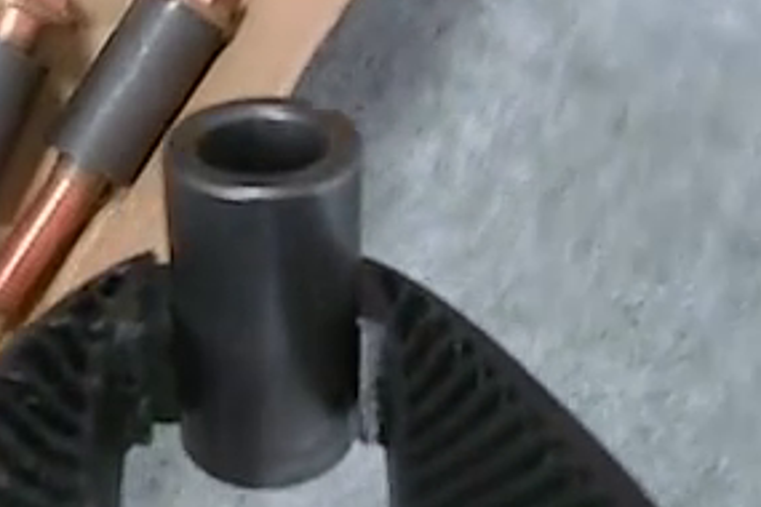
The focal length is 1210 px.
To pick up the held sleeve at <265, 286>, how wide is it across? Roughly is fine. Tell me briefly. Around 2cm, I'd say.
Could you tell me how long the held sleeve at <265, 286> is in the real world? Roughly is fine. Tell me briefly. Roughly 4cm.
